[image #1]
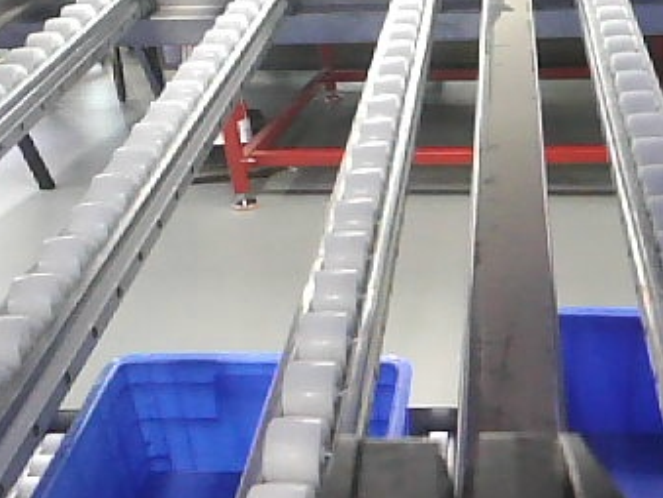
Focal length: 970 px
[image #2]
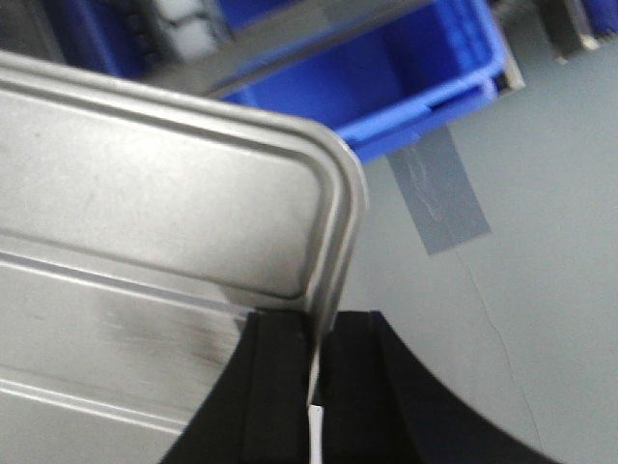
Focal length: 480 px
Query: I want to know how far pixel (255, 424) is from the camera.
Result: 7.3cm.
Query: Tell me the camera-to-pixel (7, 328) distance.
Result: 13.1cm.
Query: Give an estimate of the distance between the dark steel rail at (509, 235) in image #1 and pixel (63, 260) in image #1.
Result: 23.9cm.
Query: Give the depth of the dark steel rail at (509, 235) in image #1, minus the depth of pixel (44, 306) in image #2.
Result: 34.4cm.
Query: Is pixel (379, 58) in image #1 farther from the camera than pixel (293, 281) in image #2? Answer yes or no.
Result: Yes.
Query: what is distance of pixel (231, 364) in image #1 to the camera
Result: 108.6cm.
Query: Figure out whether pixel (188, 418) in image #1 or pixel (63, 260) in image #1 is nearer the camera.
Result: Pixel (63, 260) in image #1.
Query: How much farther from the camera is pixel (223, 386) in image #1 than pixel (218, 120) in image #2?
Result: 99.1cm.
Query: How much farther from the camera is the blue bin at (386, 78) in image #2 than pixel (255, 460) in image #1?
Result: 42.6cm.
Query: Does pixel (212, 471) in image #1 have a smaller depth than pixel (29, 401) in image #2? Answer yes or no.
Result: No.
